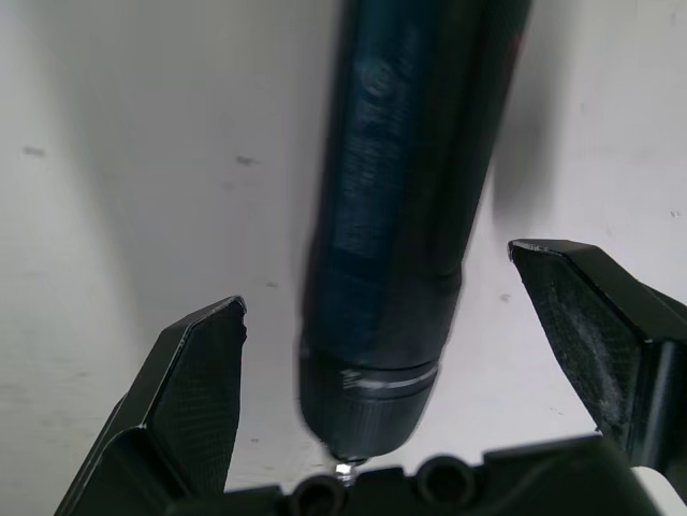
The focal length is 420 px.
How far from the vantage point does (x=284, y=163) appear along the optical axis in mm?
105

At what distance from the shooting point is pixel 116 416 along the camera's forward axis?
65 millimetres

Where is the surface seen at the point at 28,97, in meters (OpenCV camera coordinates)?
(-0.082, -0.042, 0.106)

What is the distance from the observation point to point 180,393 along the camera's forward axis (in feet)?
0.231

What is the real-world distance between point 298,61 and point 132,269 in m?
0.078

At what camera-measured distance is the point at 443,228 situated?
0.086 metres

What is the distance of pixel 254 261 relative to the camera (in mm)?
118

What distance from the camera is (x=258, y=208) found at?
0.111 metres

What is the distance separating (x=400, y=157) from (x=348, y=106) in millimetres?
14

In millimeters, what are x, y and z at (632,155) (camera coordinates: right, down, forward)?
(70, -25, 101)

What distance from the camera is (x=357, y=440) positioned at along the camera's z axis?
10.5cm

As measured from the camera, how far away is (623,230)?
0.109 metres

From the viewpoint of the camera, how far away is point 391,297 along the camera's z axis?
0.090 m

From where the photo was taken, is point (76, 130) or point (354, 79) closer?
point (354, 79)

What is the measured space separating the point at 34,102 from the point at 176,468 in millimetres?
100

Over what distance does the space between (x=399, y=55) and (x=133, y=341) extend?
0.119 m

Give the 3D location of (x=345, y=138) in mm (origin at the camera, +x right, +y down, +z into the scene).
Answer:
(0, -23, 82)

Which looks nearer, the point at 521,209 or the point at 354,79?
the point at 354,79

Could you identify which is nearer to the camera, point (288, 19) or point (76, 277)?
point (288, 19)

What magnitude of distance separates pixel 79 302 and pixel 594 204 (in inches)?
6.10

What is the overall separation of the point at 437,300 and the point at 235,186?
5.9 cm
